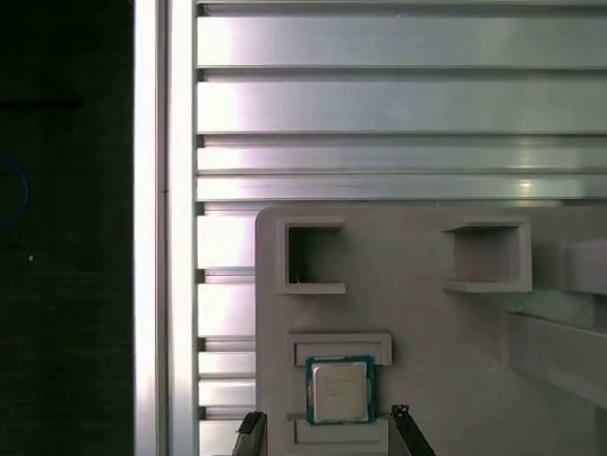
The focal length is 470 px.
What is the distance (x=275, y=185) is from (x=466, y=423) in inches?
6.97

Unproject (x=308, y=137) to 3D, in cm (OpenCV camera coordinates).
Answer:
(0.3, -5.3, 28.1)

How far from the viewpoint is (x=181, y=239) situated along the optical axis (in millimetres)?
275

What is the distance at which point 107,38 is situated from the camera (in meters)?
1.142

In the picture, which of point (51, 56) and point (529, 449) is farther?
point (51, 56)

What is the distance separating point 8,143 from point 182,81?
1.065 meters

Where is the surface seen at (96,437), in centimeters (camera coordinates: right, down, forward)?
(-49.2, 49.7, 108.2)

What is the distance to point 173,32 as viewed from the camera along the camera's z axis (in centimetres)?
28.3

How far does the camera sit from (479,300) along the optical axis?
0.882 ft

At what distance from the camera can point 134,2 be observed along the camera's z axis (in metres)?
0.286

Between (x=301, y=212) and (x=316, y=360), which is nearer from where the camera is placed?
(x=316, y=360)

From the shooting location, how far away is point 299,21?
284 mm

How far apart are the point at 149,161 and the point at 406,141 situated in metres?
0.152

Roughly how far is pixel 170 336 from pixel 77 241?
37.87 inches

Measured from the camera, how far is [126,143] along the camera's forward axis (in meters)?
1.132

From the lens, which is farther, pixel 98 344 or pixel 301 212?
pixel 98 344

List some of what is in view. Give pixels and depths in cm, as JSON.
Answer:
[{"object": "cpu", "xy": [340, 391], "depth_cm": 25.0}, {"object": "slatted metal table", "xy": [432, 98], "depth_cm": 28.3}]

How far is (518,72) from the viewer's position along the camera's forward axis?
28.6 cm
